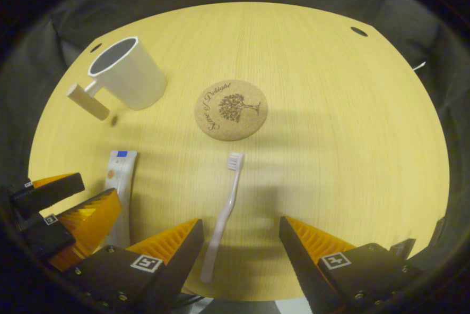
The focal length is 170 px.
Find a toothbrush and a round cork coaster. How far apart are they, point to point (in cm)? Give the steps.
Toothbrush: pixel (234, 163), depth ≈ 18.2 cm
Round cork coaster: pixel (232, 106), depth ≈ 20.3 cm
Difference across the image ≈ 7.7 cm
Depth difference = 20.3 - 18.2 = 2.1 cm
Total distance = √(difference across the image² + depth difference²) = √(7.7² + 2.1²) = 8.0 cm
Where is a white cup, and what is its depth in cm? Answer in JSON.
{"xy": [123, 71], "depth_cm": 13.9}
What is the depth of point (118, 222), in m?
0.147
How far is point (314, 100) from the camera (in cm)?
20.1
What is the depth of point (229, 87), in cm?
21.3
